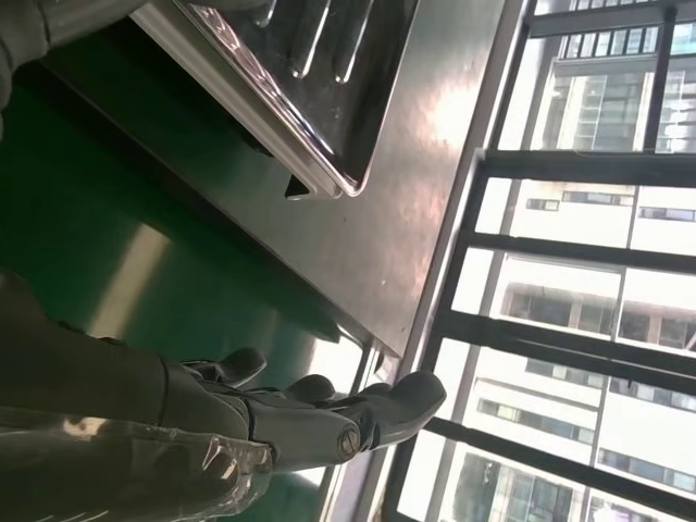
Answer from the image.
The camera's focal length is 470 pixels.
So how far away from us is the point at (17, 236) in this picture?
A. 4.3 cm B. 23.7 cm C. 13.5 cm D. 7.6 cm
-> B.
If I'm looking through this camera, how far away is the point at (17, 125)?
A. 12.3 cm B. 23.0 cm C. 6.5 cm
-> B.
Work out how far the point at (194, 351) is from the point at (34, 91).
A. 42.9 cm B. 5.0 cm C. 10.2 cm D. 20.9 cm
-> D.
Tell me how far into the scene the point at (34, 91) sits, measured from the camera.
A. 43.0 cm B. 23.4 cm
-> B.
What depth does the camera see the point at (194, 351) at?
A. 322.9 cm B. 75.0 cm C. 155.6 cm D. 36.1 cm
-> D.
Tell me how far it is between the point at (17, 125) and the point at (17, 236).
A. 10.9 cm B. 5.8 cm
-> B.
